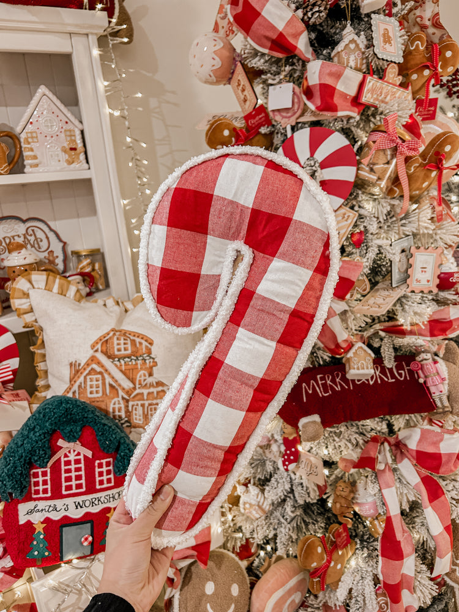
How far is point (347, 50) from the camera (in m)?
0.803
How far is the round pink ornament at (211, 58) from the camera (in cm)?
91.4
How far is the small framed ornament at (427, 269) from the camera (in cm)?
91.2
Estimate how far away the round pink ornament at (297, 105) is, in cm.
86.2
